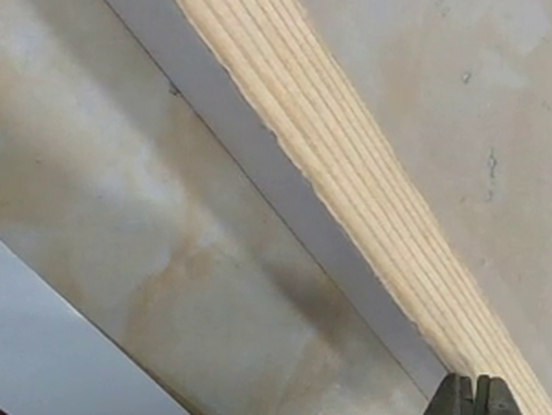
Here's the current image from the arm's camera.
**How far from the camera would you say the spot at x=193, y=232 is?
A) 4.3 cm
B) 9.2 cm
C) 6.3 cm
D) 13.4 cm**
D) 13.4 cm

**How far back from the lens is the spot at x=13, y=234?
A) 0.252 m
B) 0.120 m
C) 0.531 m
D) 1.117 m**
B) 0.120 m

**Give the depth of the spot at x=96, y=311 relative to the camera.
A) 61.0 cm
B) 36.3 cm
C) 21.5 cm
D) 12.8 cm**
D) 12.8 cm

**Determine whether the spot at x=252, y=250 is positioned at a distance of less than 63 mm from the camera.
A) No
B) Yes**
A) No

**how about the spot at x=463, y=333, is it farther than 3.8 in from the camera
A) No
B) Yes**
B) Yes

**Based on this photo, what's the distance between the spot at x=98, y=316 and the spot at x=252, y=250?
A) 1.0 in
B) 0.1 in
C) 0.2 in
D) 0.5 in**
A) 1.0 in

